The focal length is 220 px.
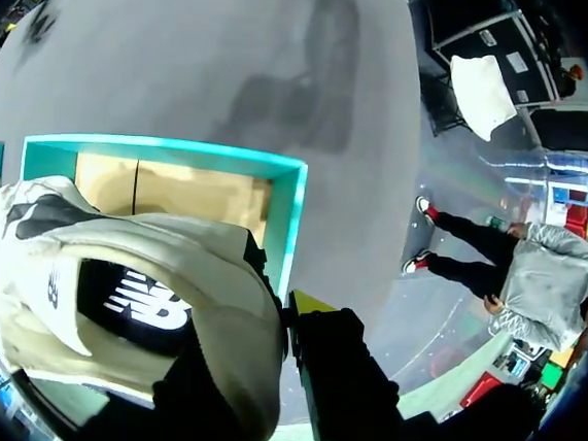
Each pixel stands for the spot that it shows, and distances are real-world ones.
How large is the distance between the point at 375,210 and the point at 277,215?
0.21 m

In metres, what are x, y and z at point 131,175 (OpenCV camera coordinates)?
(-0.246, -0.066, 0.259)

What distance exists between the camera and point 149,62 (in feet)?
0.77

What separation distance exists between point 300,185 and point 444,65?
6.830 feet

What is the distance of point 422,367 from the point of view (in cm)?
184.7

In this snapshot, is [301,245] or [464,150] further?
[464,150]

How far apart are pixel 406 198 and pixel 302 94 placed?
0.28m

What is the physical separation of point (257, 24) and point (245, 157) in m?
0.31

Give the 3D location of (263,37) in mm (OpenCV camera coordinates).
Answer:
(-49, -312, 273)

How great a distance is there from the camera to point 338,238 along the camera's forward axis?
1.202ft

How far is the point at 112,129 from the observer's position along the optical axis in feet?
0.79

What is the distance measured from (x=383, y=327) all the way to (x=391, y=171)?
4.889 feet

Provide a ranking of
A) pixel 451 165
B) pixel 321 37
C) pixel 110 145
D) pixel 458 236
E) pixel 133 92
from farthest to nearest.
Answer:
pixel 451 165, pixel 458 236, pixel 321 37, pixel 133 92, pixel 110 145

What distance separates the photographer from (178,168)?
0.914 feet

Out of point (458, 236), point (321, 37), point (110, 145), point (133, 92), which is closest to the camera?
point (110, 145)

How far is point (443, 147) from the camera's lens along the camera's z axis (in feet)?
4.18

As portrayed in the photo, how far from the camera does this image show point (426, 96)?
3.850 ft

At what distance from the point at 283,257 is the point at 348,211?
7.67 inches

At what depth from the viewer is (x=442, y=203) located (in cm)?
134.3

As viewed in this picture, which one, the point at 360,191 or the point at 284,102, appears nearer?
the point at 284,102

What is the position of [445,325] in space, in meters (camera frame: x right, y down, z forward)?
(1.673, 1.163, 1.763)

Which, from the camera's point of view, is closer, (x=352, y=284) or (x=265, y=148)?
(x=265, y=148)

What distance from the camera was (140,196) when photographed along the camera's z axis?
0.884ft
